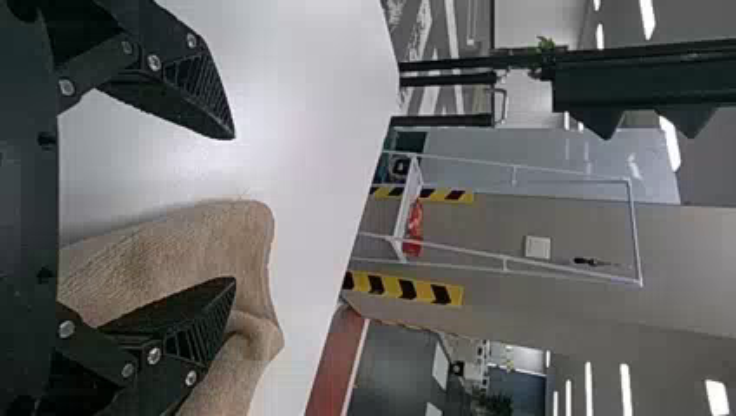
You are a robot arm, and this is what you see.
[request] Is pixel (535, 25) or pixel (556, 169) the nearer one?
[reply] It's pixel (556, 169).
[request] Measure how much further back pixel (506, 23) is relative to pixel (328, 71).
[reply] Looks like 596cm.
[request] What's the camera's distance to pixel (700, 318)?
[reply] Depth: 165cm.
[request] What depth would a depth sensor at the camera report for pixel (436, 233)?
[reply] I'd estimate 224cm.
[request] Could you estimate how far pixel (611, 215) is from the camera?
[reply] That's 201cm.
